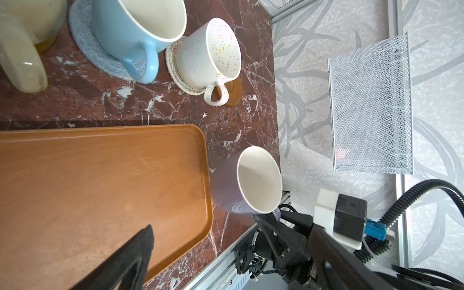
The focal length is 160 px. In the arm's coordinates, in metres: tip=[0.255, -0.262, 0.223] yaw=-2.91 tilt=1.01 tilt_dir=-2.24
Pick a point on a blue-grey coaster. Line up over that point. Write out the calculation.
Blue-grey coaster: pixel (105, 61)
Going straight down, the gripper lands at: (109, 194)
Error right in the picture ≈ -0.015 m
Error up in the picture ≈ 0.168 m
Picture right, in the arm's axes = (cos(yaw), sin(yaw)) = (cos(-2.91), sin(-2.91)) = (-0.973, -0.230)
Picture up, in the arm's axes = (-sin(yaw), cos(yaw)) = (0.230, -0.973)
Move = error right · picture right + error up · picture up = -0.015 · (-0.973, -0.230) + 0.168 · (0.230, -0.973) = (0.053, -0.160) m
Goal = tip + move = (0.255, -0.262) + (0.053, -0.160) = (0.308, -0.422) m
Distance to move = √(0.053² + (-0.160)²) = 0.169 m
Lined up before moving (within 0.02 m)? 0.169 ≥ 0.02, so no
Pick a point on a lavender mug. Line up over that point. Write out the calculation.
Lavender mug: pixel (260, 191)
Going straight down, the gripper lands at: (109, 194)
Error right in the picture ≈ 0.173 m
Error up in the picture ≈ -0.008 m
Picture right, in the arm's axes = (cos(yaw), sin(yaw)) = (cos(-2.91), sin(-2.91)) = (-0.973, -0.230)
Picture up, in the arm's axes = (-sin(yaw), cos(yaw)) = (0.230, -0.973)
Move = error right · picture right + error up · picture up = 0.173 · (-0.973, -0.230) + (-0.008) · (0.230, -0.973) = (-0.170, -0.032) m
Goal = tip + move = (0.255, -0.262) + (-0.170, -0.032) = (0.085, -0.294) m
Distance to move = √((-0.170)² + (-0.032)²) = 0.173 m
Lined up before moving (within 0.02 m)? 0.173 ≥ 0.02, so no
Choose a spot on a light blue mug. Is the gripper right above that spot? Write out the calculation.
Light blue mug: pixel (137, 27)
Going straight down, the gripper lands at: (109, 194)
Error right in the picture ≈ -0.015 m, ignoring height (the point only appears right of the landing spot because of the viewpoint)
Error up in the picture ≈ 0.162 m
Picture right, in the arm's axes = (cos(yaw), sin(yaw)) = (cos(-2.91), sin(-2.91)) = (-0.973, -0.230)
Picture up, in the arm's axes = (-sin(yaw), cos(yaw)) = (0.230, -0.973)
Move = error right · picture right + error up · picture up = -0.015 · (-0.973, -0.230) + 0.162 · (0.230, -0.973) = (0.052, -0.154) m
Goal = tip + move = (0.255, -0.262) + (0.052, -0.154) = (0.307, -0.416) m
Distance to move = √(0.052² + (-0.154)²) = 0.163 m
Lined up (within 0.02 m)? 0.163 ≥ 0.02, so no
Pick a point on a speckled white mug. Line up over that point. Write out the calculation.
Speckled white mug: pixel (208, 57)
Going straight down, the gripper lands at: (109, 194)
Error right in the picture ≈ 0.088 m
Error up in the picture ≈ 0.187 m
Picture right, in the arm's axes = (cos(yaw), sin(yaw)) = (cos(-2.91), sin(-2.91)) = (-0.973, -0.230)
Picture up, in the arm's axes = (-sin(yaw), cos(yaw)) = (0.230, -0.973)
Move = error right · picture right + error up · picture up = 0.088 · (-0.973, -0.230) + 0.187 · (0.230, -0.973) = (-0.043, -0.202) m
Goal = tip + move = (0.255, -0.262) + (-0.043, -0.202) = (0.212, -0.464) m
Distance to move = √((-0.043)² + (-0.202)²) = 0.207 m
Lined up before moving (within 0.02 m)? 0.207 ≥ 0.02, so no
